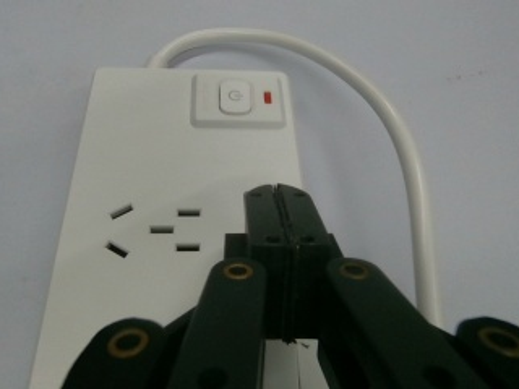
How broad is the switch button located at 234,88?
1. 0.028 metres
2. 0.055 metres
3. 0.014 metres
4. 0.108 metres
3. 0.014 metres
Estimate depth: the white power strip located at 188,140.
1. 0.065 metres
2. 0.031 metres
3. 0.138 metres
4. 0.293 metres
3. 0.138 metres
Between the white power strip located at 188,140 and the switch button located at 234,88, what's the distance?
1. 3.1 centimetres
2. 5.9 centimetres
1. 3.1 centimetres
